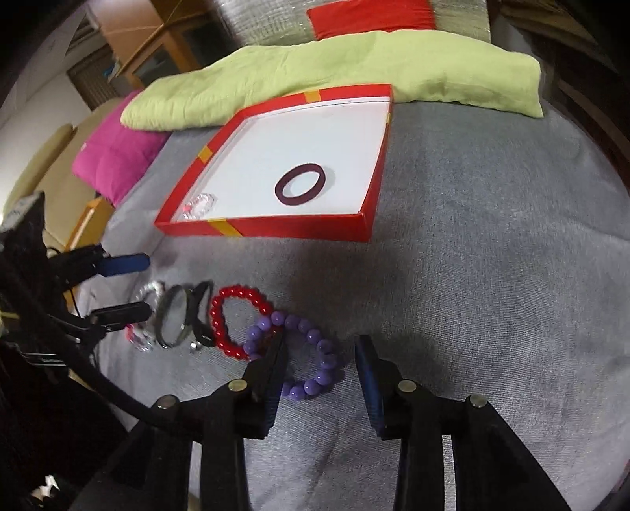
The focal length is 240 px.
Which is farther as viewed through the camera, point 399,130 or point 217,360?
point 399,130

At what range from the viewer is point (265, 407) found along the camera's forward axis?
2.91 inches

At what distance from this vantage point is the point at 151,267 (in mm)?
251

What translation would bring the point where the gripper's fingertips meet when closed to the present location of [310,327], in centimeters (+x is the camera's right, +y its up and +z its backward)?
(-0.7, 0.5, -2.1)

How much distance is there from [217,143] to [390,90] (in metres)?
0.270

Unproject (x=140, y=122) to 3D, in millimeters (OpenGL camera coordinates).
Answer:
(-429, 371, -370)

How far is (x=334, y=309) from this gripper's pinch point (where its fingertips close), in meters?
0.032

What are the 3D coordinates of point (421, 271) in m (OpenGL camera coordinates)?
(0.068, 0.004, -0.152)

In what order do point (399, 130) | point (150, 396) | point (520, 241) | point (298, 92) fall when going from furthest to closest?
point (298, 92) > point (399, 130) > point (150, 396) > point (520, 241)

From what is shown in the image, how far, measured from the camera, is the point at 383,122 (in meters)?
0.240

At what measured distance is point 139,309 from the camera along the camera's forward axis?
5.64 inches

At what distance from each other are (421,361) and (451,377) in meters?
0.021

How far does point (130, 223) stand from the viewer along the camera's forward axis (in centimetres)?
34.5

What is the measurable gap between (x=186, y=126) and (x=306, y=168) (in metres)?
0.376

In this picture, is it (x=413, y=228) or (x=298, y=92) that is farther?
(x=298, y=92)

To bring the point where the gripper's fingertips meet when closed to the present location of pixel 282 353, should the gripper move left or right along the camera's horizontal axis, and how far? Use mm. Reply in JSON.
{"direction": "left", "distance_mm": 19}

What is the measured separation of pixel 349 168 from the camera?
0.689ft

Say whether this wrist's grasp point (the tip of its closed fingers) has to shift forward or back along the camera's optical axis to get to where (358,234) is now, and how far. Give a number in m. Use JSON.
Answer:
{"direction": "forward", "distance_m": 0.038}

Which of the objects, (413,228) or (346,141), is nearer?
(413,228)

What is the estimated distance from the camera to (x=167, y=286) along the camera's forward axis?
22.2 centimetres

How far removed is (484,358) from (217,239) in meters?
0.245

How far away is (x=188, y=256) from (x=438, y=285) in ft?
0.773

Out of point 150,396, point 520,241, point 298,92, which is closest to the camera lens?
point 520,241

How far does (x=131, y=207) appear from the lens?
14.88 inches

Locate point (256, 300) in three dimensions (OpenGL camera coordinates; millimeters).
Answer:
(-45, -17, -170)

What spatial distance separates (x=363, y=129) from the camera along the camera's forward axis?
24.0cm

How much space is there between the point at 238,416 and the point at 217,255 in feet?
0.578
